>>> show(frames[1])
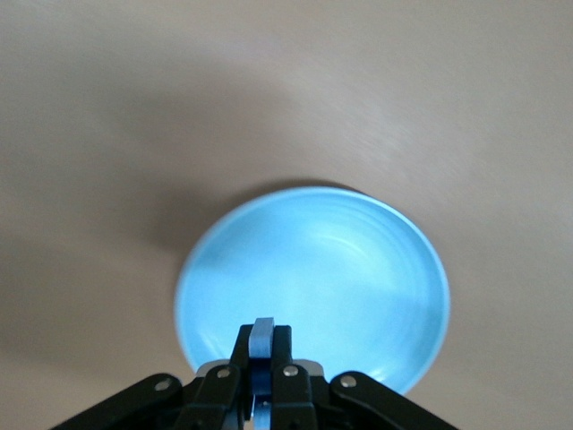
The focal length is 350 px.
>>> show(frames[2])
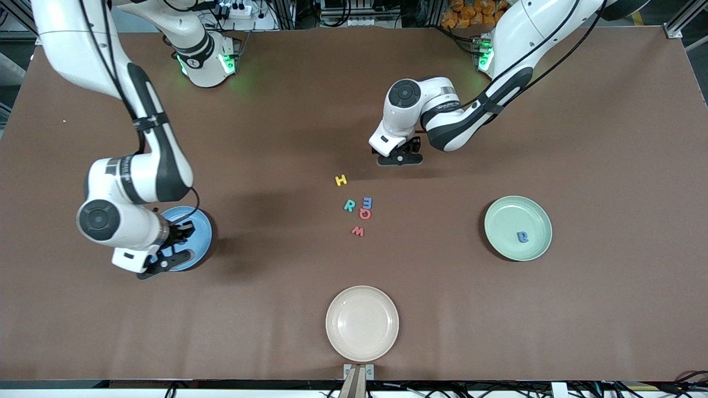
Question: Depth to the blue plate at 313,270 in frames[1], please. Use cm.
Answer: 26.1 cm

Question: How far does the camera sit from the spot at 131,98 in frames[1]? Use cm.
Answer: 22.8 cm

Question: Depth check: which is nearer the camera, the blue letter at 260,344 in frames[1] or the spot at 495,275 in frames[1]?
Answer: the blue letter at 260,344 in frames[1]

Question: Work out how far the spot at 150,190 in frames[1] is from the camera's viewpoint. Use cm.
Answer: 24.5 cm

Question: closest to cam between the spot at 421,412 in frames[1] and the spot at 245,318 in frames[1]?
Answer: the spot at 421,412 in frames[1]

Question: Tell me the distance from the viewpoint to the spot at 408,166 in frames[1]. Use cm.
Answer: 24.6 cm

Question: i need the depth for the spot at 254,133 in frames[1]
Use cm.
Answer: 23.7 cm

